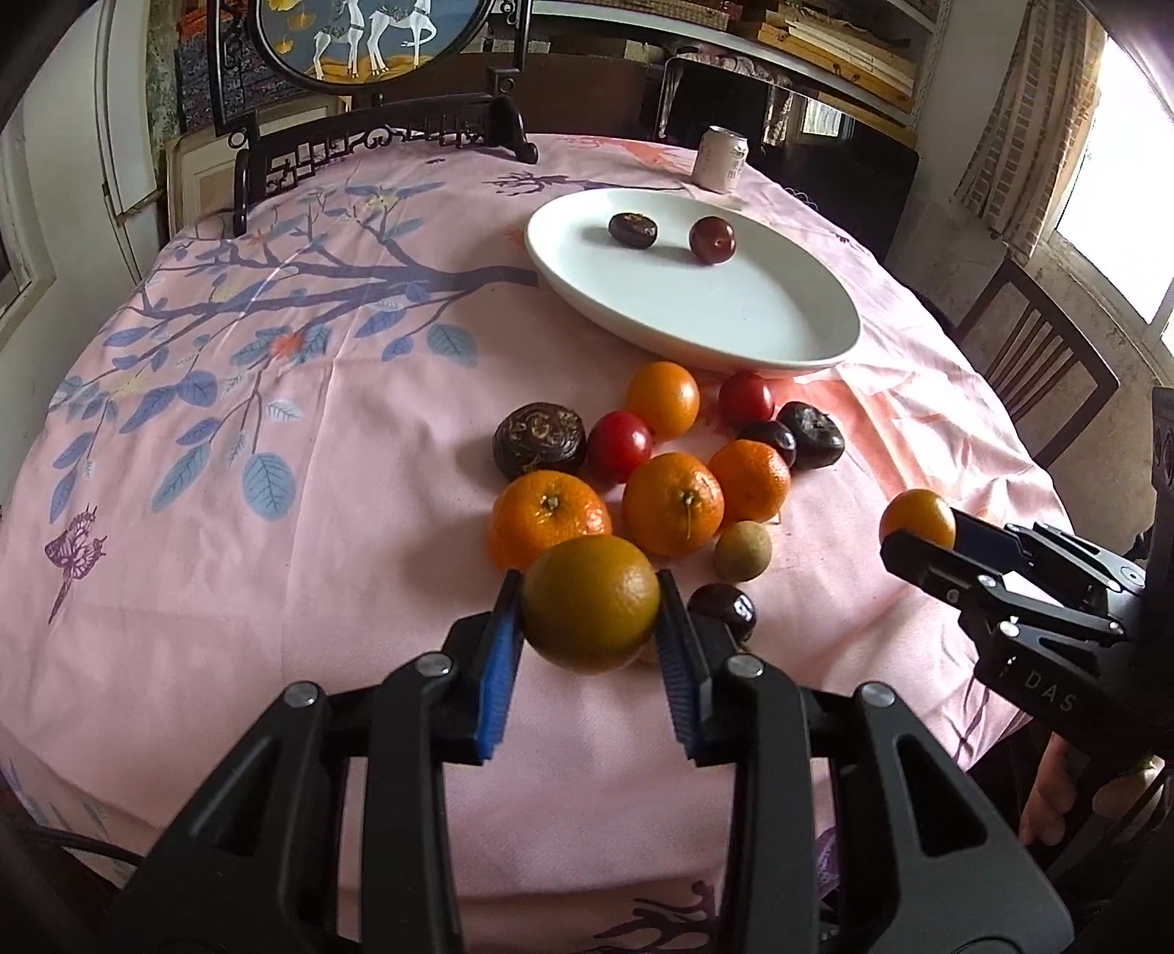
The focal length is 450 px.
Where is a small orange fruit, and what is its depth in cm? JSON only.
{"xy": [548, 508], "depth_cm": 15.3}
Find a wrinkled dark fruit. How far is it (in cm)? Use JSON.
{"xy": [817, 435], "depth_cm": 21.4}
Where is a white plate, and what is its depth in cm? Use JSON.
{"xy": [768, 310], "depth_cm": 31.0}
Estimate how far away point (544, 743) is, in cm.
12.9
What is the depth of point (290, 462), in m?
0.180
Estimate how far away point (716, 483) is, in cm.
17.2
